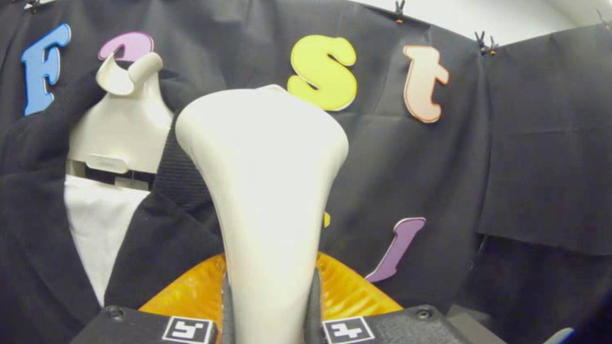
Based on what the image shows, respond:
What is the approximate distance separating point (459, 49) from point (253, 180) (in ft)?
3.245

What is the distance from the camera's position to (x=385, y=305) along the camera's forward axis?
0.288 feet

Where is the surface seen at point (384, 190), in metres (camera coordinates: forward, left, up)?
(0.742, -0.228, -0.063)

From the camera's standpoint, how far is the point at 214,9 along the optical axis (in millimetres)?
570

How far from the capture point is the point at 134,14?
1.691ft

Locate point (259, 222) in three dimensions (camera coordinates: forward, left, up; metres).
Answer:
(0.107, 0.018, -0.024)

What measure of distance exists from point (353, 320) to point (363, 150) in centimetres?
65.8

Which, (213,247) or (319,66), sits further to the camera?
(319,66)

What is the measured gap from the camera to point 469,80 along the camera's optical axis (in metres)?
0.757

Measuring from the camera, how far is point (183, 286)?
94mm

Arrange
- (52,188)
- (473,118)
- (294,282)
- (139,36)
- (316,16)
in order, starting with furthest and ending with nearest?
(473,118) → (316,16) → (139,36) → (52,188) → (294,282)

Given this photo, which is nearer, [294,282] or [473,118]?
[294,282]

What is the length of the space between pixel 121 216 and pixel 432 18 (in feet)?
3.426

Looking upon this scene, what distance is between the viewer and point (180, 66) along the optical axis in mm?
569

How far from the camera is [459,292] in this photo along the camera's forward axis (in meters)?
0.852

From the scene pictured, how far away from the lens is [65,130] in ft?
0.553

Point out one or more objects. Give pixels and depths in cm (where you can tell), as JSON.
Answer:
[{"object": "dark jacket", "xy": [29, 207]}, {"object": "steamer", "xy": [264, 190], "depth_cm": 11.0}, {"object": "white mannequin", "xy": [121, 130], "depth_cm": 20.2}]

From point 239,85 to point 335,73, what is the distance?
26.1 cm
